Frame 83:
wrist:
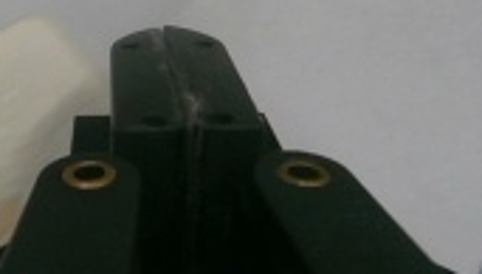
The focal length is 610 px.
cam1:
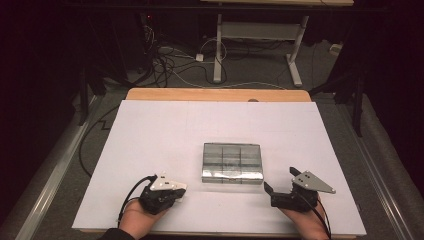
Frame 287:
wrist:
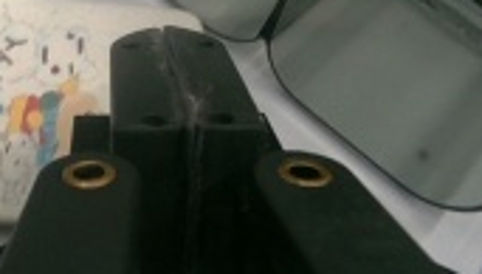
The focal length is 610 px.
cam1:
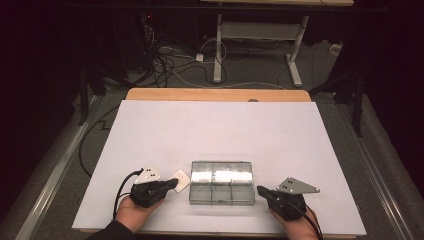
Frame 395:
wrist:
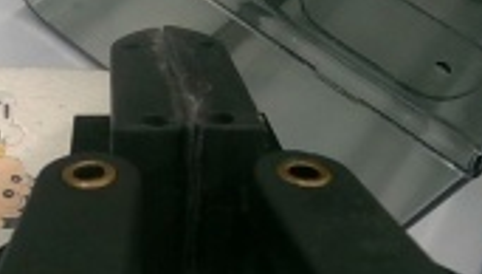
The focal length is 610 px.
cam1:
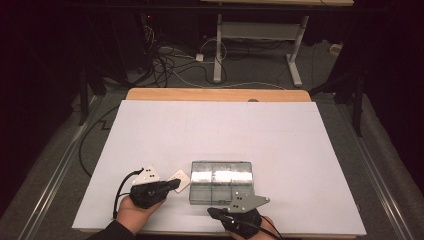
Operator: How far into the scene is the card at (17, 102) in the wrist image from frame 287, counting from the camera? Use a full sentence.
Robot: From the lens, the card at (17, 102) in the wrist image from frame 287 is about 124 mm away.
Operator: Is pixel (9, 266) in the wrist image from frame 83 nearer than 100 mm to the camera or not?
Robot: Yes
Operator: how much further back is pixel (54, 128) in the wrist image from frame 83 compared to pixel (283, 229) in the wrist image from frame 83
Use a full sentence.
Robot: The range offset of pixel (54, 128) in the wrist image from frame 83 beyond pixel (283, 229) in the wrist image from frame 83 is 40 mm.
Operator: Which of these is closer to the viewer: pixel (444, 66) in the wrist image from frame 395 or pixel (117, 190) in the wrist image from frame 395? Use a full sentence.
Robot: Measured from the camera, the closer of pixel (444, 66) in the wrist image from frame 395 and pixel (117, 190) in the wrist image from frame 395 is pixel (117, 190) in the wrist image from frame 395.
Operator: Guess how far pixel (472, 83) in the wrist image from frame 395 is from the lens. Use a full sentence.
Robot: Pixel (472, 83) in the wrist image from frame 395 lies at roughly 203 mm from the camera.
